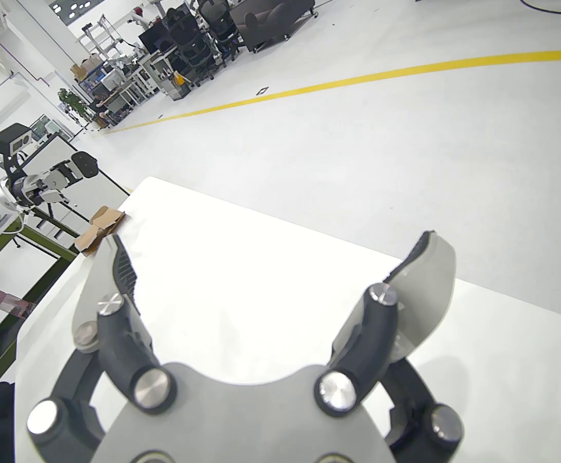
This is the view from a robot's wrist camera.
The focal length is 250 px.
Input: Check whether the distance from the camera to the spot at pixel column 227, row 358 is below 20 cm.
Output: No
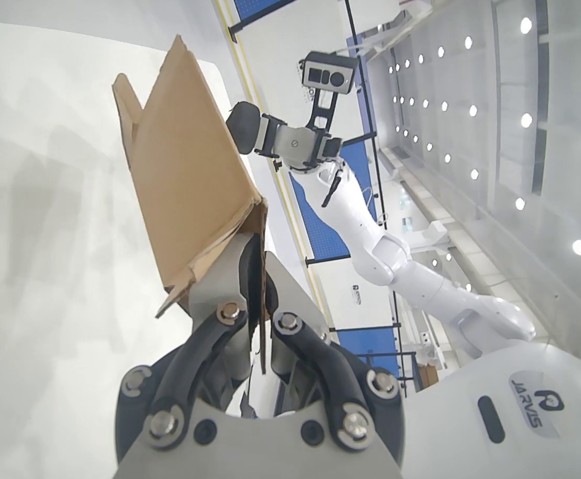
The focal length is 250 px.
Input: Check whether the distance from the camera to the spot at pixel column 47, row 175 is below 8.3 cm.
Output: No
